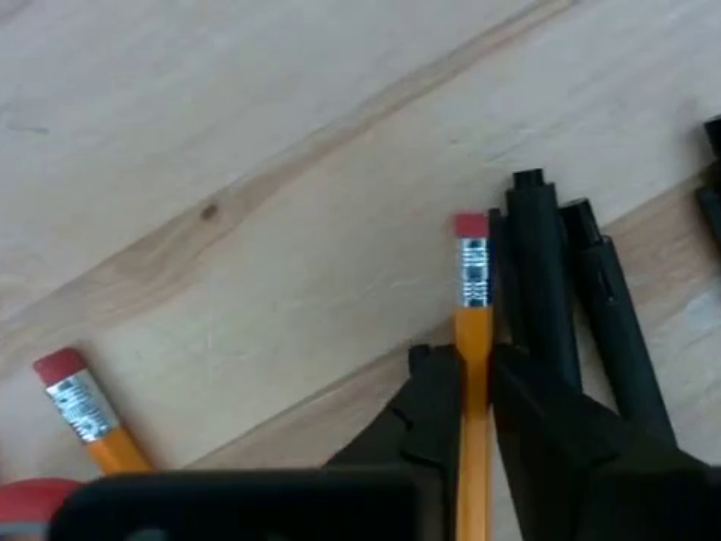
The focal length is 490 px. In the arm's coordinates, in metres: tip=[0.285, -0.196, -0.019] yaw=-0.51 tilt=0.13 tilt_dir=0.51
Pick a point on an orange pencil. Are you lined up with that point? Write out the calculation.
Orange pencil: at (469, 302)
Where the gripper would land: (472, 360)
Error right in the image ~ -0.003 m
Error up in the image ~ 0.017 m
Image right, in the arm's axes = (cos(yaw), sin(yaw)) = (cos(-0.51), sin(-0.51)) = (0.873, -0.488)
Image up, in the arm's axes = (-sin(yaw), cos(yaw)) = (0.488, 0.873)
Move = error right * image right + error up * image up = -0.003 * (0.873, -0.488) + 0.017 * (0.488, 0.873) = (0.006, 0.016) m
Goal = tip + move = (0.285, -0.196) + (0.006, 0.016) = (0.291, -0.180) m
Distance to move = sqrt(0.006**2 + 0.016**2) = 0.017 m
Lined up (within 0.02 m)? 0.017 < 0.02, so yes
